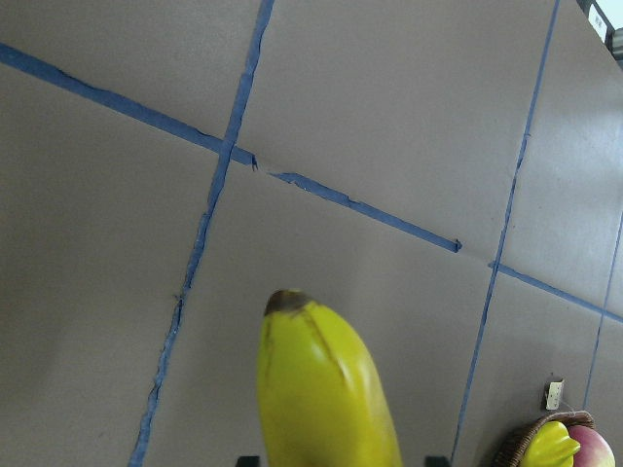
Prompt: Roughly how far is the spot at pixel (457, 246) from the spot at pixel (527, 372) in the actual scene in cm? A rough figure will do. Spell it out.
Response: twenty-seven centimetres

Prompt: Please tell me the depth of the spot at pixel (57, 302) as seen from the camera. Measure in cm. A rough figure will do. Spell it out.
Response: twenty-seven centimetres

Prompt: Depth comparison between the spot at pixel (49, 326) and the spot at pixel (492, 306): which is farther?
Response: the spot at pixel (492, 306)

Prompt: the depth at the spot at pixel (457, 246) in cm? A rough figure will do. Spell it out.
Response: fifty-two centimetres

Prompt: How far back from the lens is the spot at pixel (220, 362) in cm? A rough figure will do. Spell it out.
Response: thirty-four centimetres

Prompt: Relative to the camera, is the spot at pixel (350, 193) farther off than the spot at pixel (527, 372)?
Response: no

